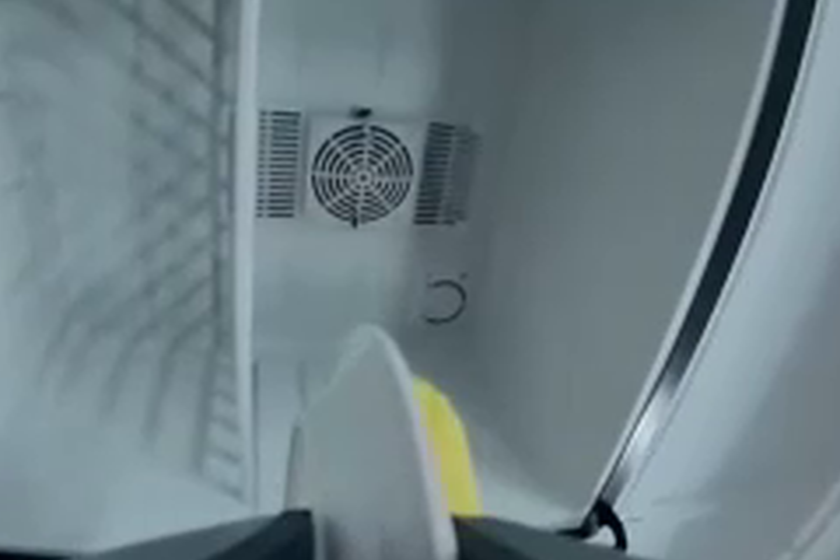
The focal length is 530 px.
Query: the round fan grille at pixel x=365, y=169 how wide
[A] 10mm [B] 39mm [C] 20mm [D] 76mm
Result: [D]
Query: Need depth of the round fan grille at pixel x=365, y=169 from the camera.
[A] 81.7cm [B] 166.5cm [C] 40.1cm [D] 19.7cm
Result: [C]
